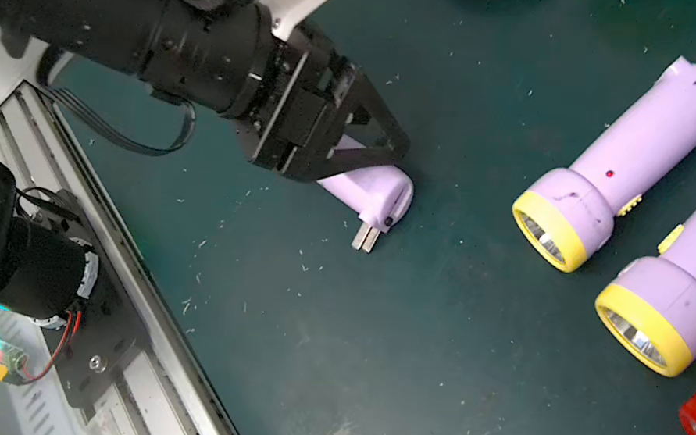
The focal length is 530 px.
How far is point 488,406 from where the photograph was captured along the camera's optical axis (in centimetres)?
27.8

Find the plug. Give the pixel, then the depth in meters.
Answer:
(367, 239), 0.343 meters

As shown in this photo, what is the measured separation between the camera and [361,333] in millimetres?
327

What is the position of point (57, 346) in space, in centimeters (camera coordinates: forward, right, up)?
(42.2, -22.4, -9.3)

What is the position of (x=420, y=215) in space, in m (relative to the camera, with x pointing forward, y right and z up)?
(0.343, 0.049, 0.002)

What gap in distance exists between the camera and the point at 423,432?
287mm

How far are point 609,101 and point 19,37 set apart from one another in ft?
1.030

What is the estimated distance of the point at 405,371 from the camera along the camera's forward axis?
1.001 feet

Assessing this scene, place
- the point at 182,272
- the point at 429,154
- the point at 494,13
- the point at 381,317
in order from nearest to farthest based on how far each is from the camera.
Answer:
1. the point at 381,317
2. the point at 429,154
3. the point at 494,13
4. the point at 182,272

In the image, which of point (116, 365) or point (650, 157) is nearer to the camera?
point (650, 157)

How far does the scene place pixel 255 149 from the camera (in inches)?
10.71

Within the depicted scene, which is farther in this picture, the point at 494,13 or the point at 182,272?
the point at 182,272

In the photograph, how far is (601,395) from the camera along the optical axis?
0.842 feet

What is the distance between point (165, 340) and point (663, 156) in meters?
0.340

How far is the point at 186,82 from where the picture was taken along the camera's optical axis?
0.251m

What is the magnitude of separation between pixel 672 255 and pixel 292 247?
9.30 inches

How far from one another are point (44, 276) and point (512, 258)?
336 millimetres

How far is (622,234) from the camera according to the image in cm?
28.5
